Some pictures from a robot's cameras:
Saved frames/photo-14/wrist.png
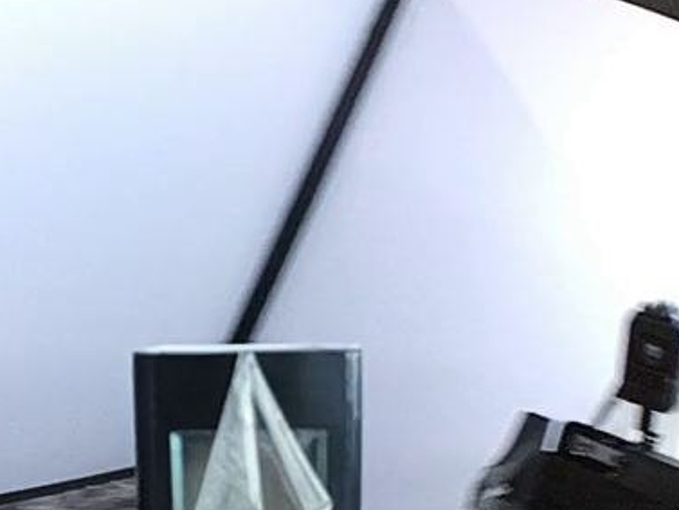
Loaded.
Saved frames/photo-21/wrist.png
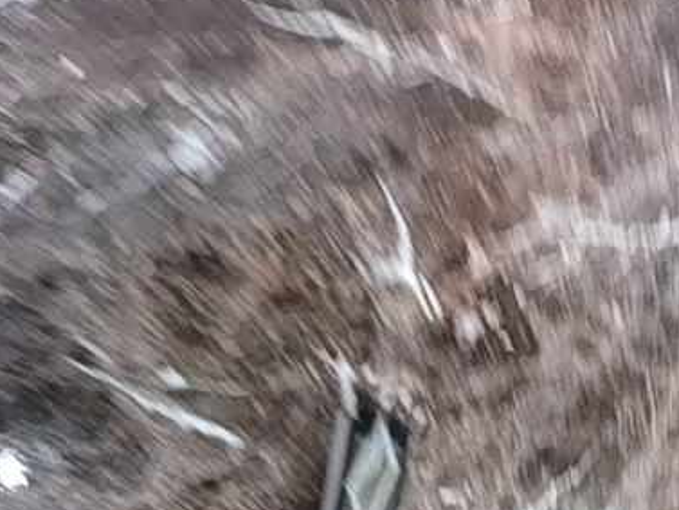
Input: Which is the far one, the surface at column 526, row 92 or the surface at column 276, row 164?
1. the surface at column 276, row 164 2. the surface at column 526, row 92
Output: 2
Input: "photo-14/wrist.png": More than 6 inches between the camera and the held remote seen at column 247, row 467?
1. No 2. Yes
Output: 1
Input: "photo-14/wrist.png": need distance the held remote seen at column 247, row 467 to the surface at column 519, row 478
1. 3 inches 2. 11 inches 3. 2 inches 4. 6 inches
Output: 2
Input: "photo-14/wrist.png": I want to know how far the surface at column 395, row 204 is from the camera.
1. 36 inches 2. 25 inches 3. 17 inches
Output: 1
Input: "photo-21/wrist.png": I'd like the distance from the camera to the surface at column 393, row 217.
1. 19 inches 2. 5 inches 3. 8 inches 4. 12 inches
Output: 4
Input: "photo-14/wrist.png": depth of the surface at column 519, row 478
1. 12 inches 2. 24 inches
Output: 1
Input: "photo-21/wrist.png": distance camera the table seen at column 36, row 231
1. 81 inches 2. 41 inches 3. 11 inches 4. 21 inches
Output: 3
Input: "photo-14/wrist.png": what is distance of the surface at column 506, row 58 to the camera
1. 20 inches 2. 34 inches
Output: 2
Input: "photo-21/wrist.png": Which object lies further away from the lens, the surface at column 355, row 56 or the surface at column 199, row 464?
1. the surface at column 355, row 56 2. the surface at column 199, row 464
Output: 1
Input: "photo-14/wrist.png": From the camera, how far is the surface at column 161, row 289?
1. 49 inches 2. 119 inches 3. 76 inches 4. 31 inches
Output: 4
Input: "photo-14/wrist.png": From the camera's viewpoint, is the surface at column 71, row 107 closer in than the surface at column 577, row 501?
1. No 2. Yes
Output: 1
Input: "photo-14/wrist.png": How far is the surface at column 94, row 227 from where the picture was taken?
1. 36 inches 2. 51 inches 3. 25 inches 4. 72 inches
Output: 3
